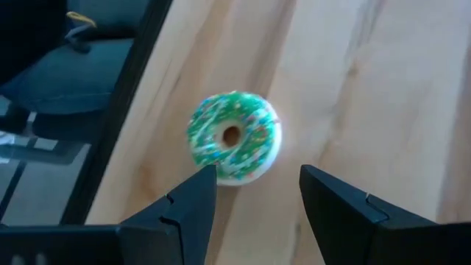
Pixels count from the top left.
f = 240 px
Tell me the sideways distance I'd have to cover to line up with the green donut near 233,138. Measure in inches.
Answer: 0.5in left
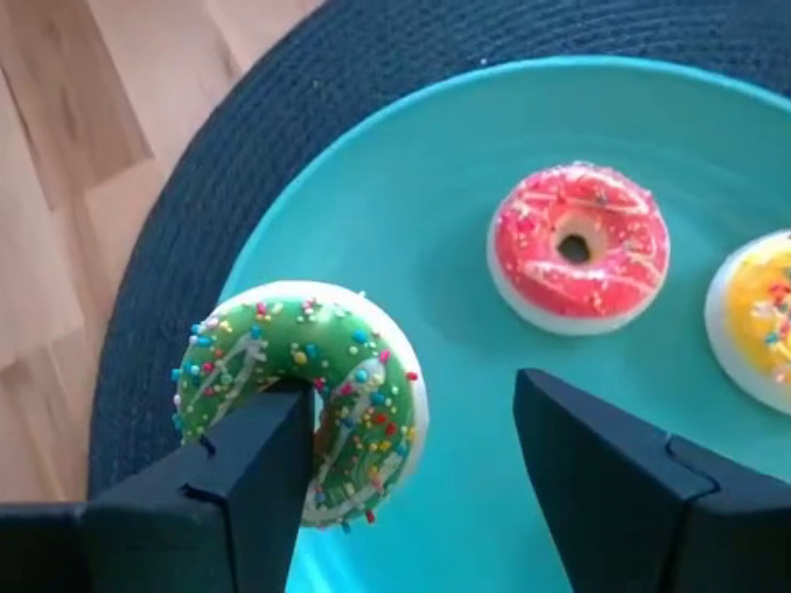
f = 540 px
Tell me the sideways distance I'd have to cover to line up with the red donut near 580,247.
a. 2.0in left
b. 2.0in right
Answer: b. 2.0in right
